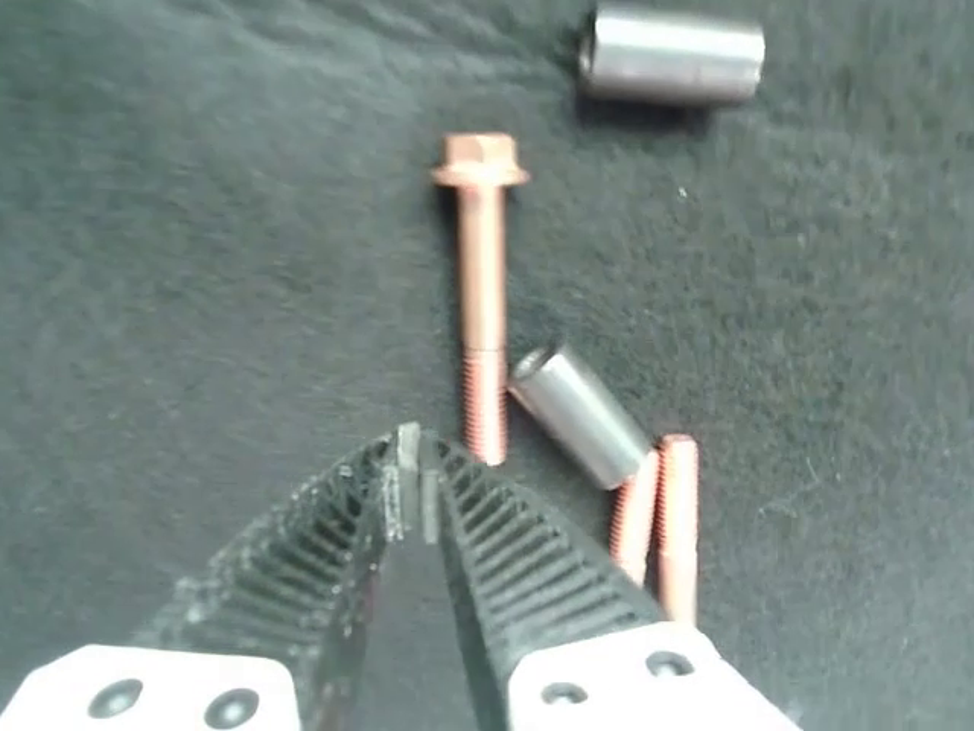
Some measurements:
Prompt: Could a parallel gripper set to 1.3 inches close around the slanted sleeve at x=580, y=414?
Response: Yes

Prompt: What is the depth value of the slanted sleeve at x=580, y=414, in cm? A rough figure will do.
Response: About 15 centimeters

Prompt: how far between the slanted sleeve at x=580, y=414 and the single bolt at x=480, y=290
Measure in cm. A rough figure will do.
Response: About 3 centimeters

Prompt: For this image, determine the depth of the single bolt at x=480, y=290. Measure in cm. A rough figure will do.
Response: About 15 centimeters

